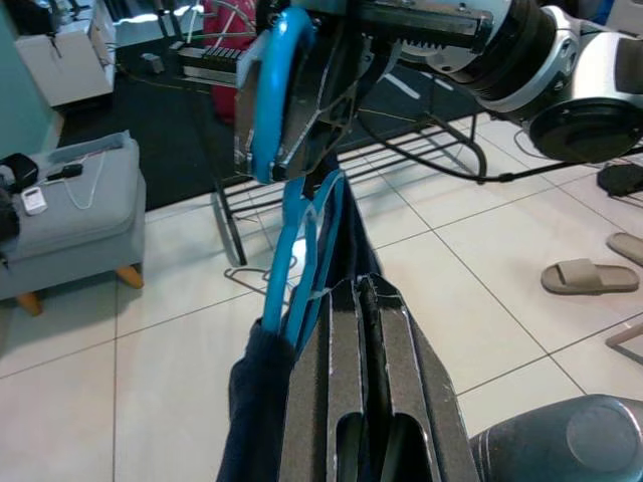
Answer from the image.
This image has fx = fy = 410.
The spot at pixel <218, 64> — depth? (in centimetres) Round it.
The camera is 19 cm from the spot at pixel <218, 64>.
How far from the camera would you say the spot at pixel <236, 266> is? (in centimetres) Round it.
It's roughly 138 cm from the lens.
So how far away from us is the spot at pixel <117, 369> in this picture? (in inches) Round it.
43 in, roughly.
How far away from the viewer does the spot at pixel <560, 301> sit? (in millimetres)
Close to 1133 mm.
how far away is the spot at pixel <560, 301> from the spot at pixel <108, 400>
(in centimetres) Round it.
Roughly 124 cm in a straight line.
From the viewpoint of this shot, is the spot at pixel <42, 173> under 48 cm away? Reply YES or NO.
NO
